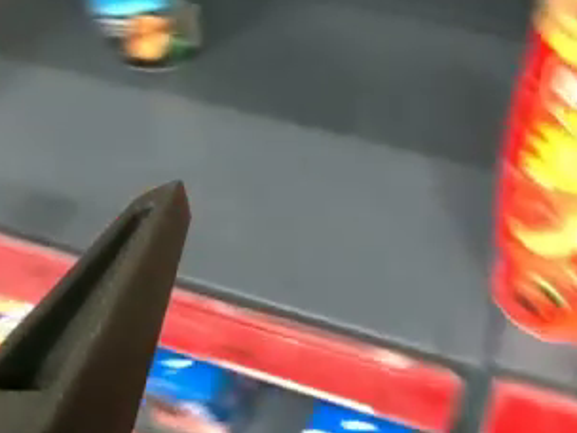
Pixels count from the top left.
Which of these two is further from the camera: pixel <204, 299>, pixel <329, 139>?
pixel <329, 139>
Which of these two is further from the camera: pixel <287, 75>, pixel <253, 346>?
pixel <287, 75>
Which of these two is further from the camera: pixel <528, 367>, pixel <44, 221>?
pixel <44, 221>
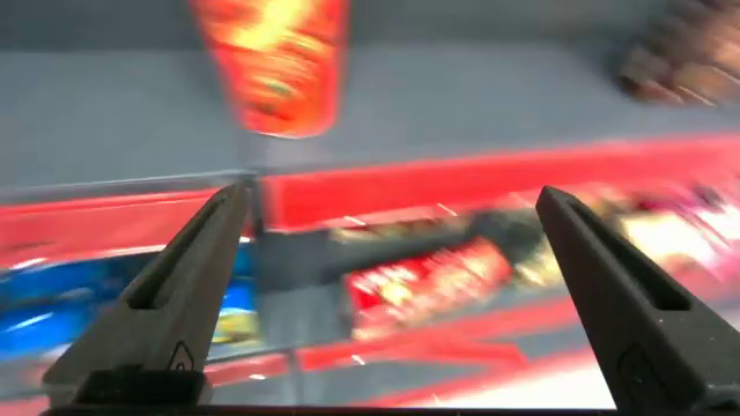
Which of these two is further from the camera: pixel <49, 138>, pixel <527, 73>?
pixel <527, 73>
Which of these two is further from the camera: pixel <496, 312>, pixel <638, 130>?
pixel <496, 312>
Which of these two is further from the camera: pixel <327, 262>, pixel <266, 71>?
pixel <327, 262>
